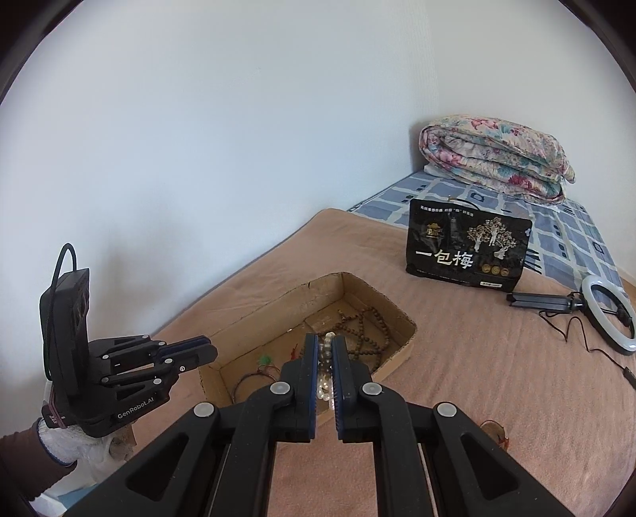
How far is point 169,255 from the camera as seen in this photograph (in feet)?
1.333

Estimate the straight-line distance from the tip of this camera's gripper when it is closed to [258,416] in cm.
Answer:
7.1

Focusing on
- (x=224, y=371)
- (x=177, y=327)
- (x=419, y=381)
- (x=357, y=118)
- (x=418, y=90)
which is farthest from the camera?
(x=418, y=90)

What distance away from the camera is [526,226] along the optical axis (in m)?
0.301

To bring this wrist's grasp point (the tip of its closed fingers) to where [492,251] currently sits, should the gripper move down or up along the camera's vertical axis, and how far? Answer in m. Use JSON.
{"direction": "up", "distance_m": 0.080}

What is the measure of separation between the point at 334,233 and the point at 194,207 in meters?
0.335

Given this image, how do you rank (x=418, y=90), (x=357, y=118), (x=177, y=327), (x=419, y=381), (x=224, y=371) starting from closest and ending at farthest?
(x=419, y=381) < (x=224, y=371) < (x=177, y=327) < (x=357, y=118) < (x=418, y=90)

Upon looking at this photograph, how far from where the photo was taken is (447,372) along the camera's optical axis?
286 millimetres

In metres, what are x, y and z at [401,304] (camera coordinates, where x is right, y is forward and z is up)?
(0.139, 0.399, -0.048)

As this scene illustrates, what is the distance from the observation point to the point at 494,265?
35.8 centimetres

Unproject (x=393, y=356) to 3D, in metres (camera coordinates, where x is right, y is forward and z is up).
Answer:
(0.082, 0.253, -0.089)

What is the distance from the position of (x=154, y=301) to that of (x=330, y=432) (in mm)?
400

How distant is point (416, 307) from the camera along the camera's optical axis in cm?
39.0

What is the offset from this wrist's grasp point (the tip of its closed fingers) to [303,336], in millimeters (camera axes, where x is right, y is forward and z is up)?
(-26, 238, -55)

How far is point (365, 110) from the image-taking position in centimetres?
65.8

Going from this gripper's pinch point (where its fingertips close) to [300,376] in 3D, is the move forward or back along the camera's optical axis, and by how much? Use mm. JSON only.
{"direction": "back", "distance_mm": 43}

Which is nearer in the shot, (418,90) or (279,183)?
(279,183)

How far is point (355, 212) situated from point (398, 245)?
250 millimetres

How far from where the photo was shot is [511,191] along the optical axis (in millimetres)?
762

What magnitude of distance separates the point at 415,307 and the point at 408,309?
0.044ft

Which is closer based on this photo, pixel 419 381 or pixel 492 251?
pixel 419 381

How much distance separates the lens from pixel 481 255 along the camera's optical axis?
1.215 feet

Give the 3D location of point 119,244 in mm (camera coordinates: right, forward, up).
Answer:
(-349, 320, 55)

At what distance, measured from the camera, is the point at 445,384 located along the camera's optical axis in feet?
0.896

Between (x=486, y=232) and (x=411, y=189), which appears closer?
(x=486, y=232)

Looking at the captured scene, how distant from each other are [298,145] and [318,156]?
0.081 metres

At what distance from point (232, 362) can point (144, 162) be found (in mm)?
364
